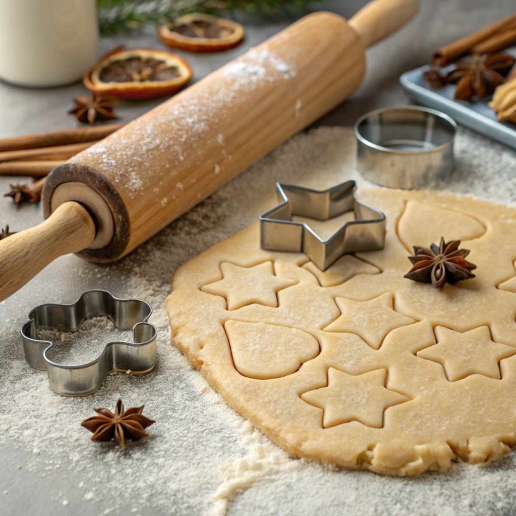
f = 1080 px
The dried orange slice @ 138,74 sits 29 inches from the camera.
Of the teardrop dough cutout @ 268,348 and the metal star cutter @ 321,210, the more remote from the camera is the metal star cutter.
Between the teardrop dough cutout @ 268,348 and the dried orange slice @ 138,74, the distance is 12 inches.
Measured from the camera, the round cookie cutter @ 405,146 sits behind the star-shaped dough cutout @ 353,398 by 8 inches.
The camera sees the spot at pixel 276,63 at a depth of 26 inches.
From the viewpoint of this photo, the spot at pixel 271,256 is 23 inches away.
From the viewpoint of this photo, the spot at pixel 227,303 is 21 inches away.
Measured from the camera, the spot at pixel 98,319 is 21 inches away.
